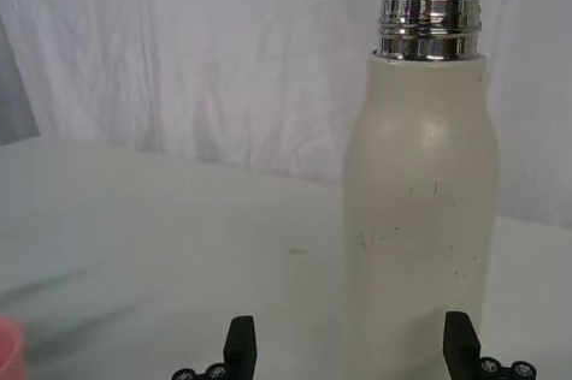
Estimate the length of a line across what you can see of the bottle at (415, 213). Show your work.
Actual span ≈ 6.4 cm
Opposite edges: (344, 208), (493, 219)
Span in the image = √((493 − 344)² + (219 − 208)²) = 149 px
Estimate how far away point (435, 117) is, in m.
0.179
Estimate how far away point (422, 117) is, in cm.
18.1
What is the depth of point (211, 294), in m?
0.396
